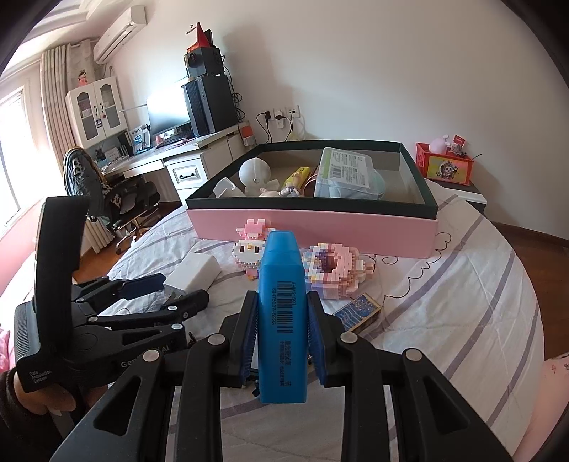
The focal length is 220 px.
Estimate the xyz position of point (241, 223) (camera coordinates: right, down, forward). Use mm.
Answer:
(-43, -22, 240)

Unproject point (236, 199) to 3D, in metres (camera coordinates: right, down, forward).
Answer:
(-0.046, -0.046, 0.226)

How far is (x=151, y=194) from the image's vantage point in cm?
158.2

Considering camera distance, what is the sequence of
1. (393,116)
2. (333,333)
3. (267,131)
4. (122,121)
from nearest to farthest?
(333,333), (393,116), (267,131), (122,121)

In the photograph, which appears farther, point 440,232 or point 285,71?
point 285,71

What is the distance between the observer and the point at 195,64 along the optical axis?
899 millimetres

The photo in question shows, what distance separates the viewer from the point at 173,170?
1.12 metres

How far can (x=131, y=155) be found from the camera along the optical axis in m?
1.87

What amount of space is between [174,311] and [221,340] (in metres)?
0.09

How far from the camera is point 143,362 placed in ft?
0.19

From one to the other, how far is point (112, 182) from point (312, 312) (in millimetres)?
2009

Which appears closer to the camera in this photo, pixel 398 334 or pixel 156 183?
pixel 398 334

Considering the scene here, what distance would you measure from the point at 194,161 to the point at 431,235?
113.7cm

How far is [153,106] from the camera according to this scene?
1.30 metres

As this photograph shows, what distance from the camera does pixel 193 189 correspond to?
1.17m

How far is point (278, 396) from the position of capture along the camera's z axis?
0.09 metres

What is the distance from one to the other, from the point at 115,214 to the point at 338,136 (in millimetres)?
1748

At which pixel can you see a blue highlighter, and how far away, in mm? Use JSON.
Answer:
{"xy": [282, 302], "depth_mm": 101}
